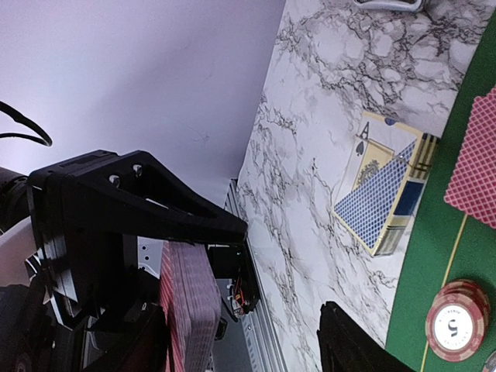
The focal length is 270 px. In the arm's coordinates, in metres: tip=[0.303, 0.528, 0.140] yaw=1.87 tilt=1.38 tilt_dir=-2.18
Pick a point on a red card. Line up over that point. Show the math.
Red card: pixel (470, 193)
Spot straight below the gripper: (244, 319)
Error right in the image ≈ 0.046 m
Error up in the image ≈ 0.045 m
Image right, in the arm's axes = (cos(yaw), sin(yaw)) = (cos(1.87), sin(1.87)) = (-0.295, 0.956)
Image up, in the arm's axes = (-sin(yaw), cos(yaw)) = (-0.956, -0.295)
Move = error right × image right + error up × image up = 0.046 × (-0.295, 0.956) + 0.045 × (-0.956, -0.295) = (-0.057, 0.031) m
Target = tip + move = (0.303, 0.528) + (-0.057, 0.031) = (0.246, 0.559) m
Length of the move = √((-0.057)² + 0.031²) = 0.065 m
Lined up already (within 0.02 m)? 0.065 ≥ 0.02, so no
